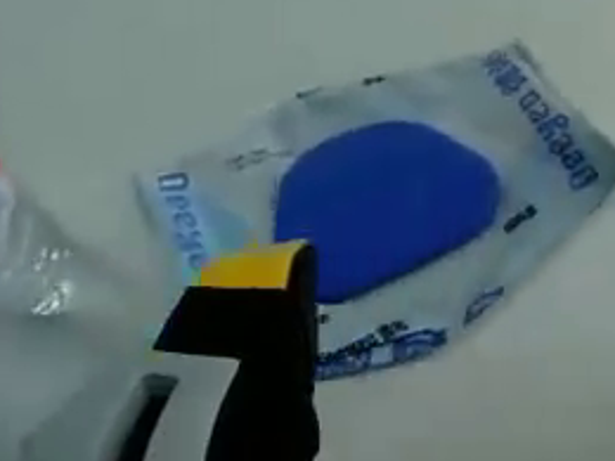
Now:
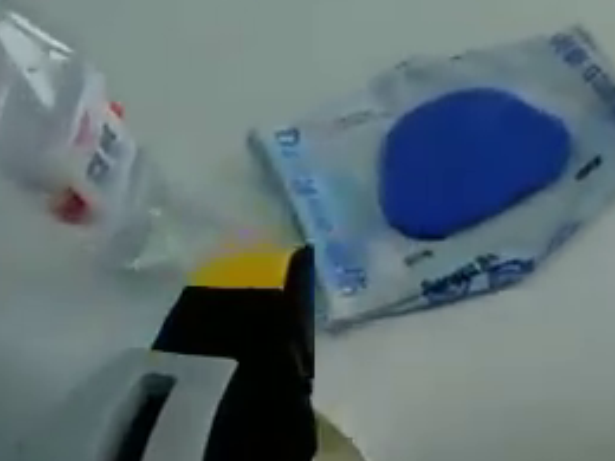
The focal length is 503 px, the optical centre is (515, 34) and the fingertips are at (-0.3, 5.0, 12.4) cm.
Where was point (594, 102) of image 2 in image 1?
[530, 138]
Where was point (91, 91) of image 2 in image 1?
out of view
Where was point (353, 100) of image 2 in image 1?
[248, 136]
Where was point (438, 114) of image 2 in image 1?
[345, 153]
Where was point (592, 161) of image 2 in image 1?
[524, 211]
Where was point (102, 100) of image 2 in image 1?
out of view
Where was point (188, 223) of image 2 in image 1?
[83, 271]
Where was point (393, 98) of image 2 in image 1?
[293, 134]
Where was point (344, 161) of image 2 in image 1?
[236, 210]
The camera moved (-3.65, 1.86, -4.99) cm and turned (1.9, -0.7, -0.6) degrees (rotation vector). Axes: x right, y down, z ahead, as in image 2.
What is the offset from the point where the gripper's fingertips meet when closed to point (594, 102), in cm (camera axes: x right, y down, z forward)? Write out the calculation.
Same point in image 1: (530, 138)
Lens distortion: small
Without the rotation = (530, 138) rotated by (-1.9, 0.7, 0.6) degrees = (535, 156)
Disparity in x = 535 − 594 = -59 px
Pixels from centre = 535 − 515 = 20 px
Depth = (focal length × move right − pixels from centre × move ahead) / disparity = (503 × (-3.65) − 20 × (-4.99)) / (-59) = (-1835.95 − (-99.8)) / (-59) = -1736.15 / (-59) = 29.4 cm
Right of the camera = (x − centre x) × depth / focal length = (594 − 515) × 29.4 / 503 = 4.6 cm
Down from the camera = (y − centre y) × depth / focal length = (102 − 34) × 29.4 / 503 = 4.0 cm
Offset = (right, down, depth) − fingertips = (4.6, 4.0, 29.4) − (-0.3, 5.0, 12.4) = (4.9, -1.0, 17.0) cm
Would the fingertips close on that exact spot? no
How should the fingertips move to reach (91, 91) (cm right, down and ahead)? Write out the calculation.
Same point in image 1: out of view, so can't triangulate
Depth ≈ 13.2 cm
Right of the camera ≈ -15.3 cm
Down from the camera ≈ 2.0 cm
Offset = (right, down, depth) − fingertips = (-15.3, 2.0, 13.2) − (-0.3, 5.0, 12.4) = (-15.0, -3.0, 0.8) cm
Would the fingertips close on that exact spot? no
